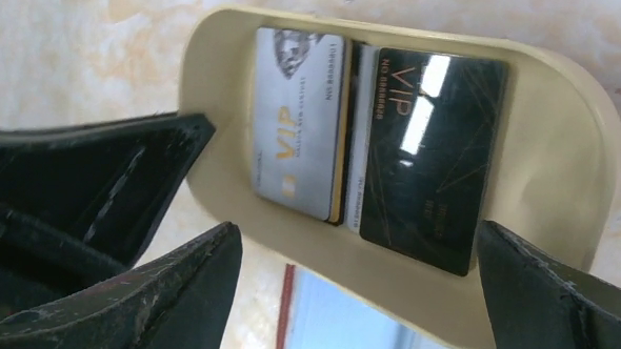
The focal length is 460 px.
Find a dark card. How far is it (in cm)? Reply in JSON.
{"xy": [440, 90], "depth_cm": 17.2}
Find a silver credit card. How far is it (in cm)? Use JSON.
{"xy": [300, 106], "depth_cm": 21.2}
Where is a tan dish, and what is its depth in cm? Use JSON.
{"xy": [555, 175], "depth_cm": 16.2}
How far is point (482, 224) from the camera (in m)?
0.147
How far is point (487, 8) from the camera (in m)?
0.202
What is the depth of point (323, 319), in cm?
25.1
